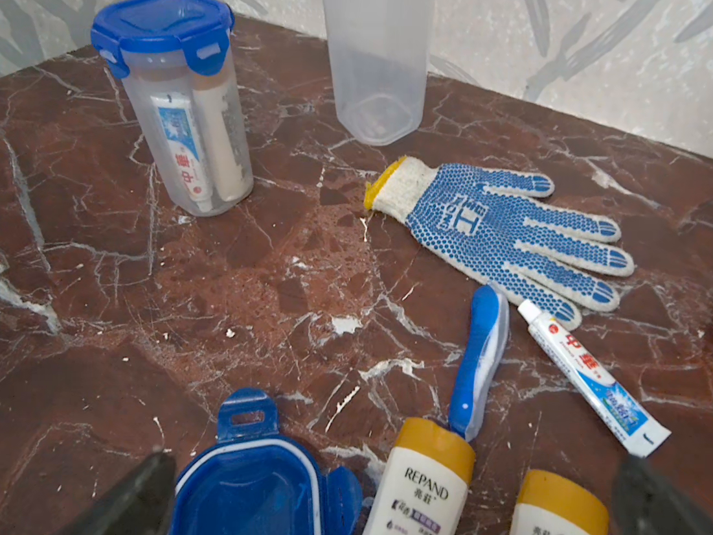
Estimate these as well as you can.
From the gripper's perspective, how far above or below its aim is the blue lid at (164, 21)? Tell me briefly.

That's 7 cm up, gripper frame.

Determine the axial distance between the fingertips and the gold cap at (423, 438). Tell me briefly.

Close to 10 cm.

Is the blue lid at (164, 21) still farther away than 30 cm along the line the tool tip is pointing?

No.

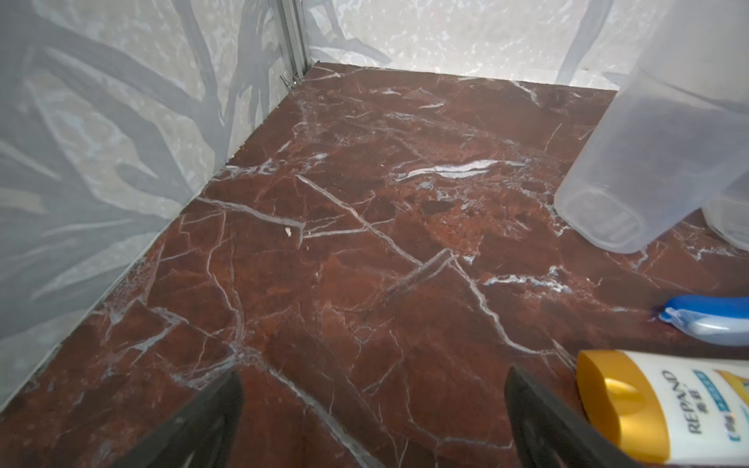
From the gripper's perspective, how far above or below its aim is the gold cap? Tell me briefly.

That's 3 cm down, gripper frame.

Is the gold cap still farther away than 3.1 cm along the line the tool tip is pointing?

No.

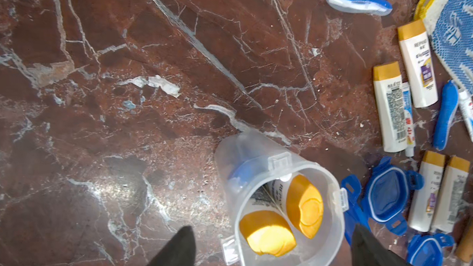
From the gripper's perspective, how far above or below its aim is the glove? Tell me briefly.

That's 5 cm up, gripper frame.

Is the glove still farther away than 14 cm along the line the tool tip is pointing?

Yes.

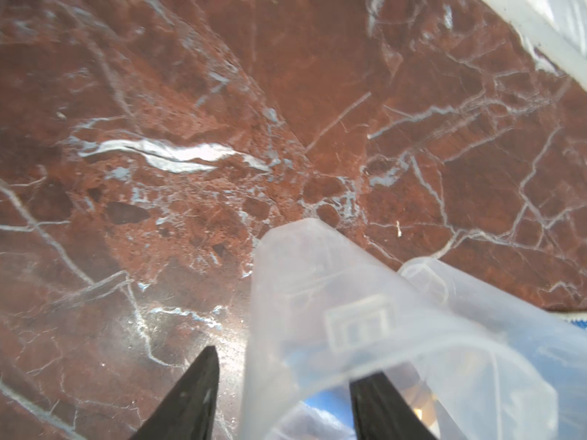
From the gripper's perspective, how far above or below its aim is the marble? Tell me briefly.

That's 6 cm up, gripper frame.

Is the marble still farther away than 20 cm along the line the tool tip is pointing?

No.

